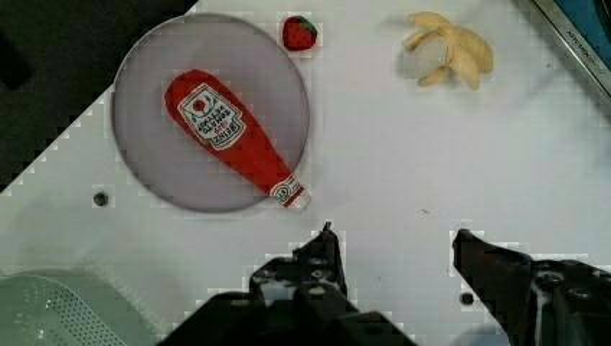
(1) Depth to the table at pixel <402, 157>, please. In centimetres, please. Tell me briefly. Not visible? Then just say 'can't see it'.
Solution: Looks like 57.2 cm.
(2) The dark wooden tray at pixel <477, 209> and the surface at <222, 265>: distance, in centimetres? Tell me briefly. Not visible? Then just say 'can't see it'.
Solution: can't see it
(3) At which pixel can you see the plate, and how far away, in centimetres? Not visible? Then just say 'can't see it'.
Solution: <147, 87>, 51.5 cm
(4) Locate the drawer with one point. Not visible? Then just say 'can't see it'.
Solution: can't see it
